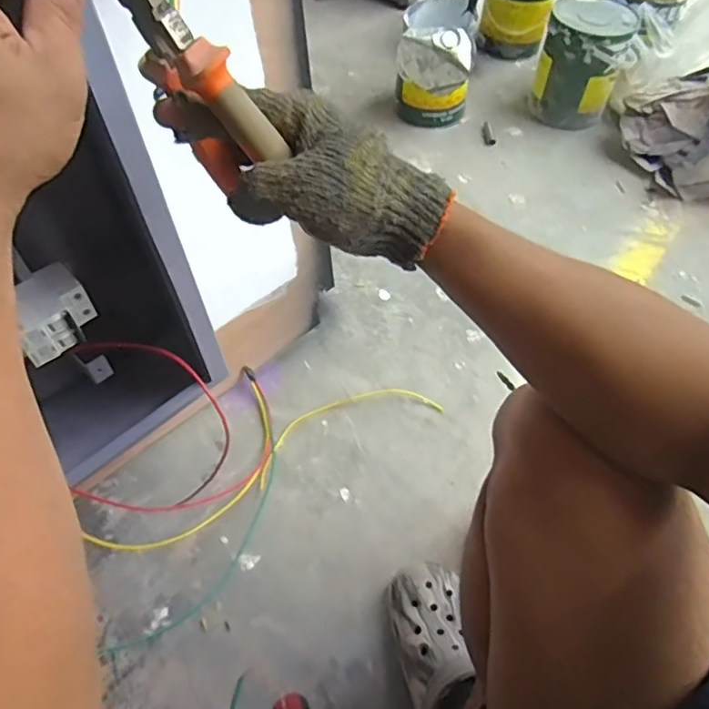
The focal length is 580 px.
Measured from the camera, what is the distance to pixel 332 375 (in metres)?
0.886

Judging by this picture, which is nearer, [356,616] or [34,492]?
[34,492]

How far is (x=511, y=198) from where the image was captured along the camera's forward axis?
1126mm

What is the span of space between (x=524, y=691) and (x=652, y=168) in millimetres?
1092

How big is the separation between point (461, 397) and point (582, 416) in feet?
1.673

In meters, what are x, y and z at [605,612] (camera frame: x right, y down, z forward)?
(0.152, 0.157, 0.355)

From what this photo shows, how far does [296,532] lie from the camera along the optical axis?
0.738 m

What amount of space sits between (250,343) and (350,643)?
1.335 feet

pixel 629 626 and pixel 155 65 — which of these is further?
pixel 629 626

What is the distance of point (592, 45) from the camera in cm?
112.2

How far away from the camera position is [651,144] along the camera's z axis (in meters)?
1.155

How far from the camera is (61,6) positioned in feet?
0.771

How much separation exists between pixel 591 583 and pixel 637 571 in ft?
0.091

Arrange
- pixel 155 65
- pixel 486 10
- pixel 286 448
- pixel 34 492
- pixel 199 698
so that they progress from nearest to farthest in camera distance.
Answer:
pixel 34 492 → pixel 155 65 → pixel 199 698 → pixel 286 448 → pixel 486 10

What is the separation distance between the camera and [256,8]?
579 mm

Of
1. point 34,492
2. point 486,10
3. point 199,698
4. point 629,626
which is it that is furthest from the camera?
point 486,10

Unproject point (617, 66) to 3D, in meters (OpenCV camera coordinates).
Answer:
(0.525, -0.574, 1.164)

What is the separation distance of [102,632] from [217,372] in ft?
1.104

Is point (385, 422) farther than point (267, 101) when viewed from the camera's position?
Yes

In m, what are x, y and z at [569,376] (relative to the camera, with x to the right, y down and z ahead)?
(0.125, 0.013, 0.340)

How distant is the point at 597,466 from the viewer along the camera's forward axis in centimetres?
35.4

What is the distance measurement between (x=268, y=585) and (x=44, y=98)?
60.8 centimetres

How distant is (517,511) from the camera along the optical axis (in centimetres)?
38.0
